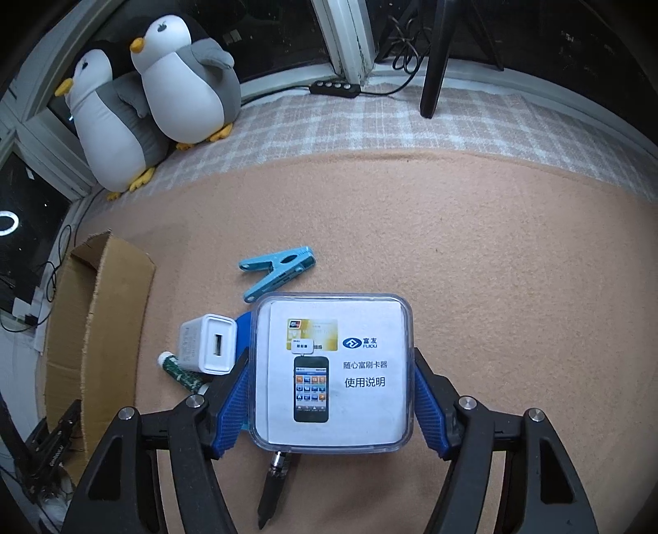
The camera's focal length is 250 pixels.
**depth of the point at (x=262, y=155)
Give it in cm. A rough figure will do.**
Around 24 centimetres.

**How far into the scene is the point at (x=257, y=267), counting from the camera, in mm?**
Around 177 millimetres.

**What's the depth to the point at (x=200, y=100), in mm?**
Around 215 millimetres.

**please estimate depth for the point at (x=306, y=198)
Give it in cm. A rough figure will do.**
Around 20 centimetres.

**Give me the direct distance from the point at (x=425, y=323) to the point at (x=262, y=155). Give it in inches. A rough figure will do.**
Around 9 inches.

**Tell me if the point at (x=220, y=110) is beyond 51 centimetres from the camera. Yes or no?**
No.

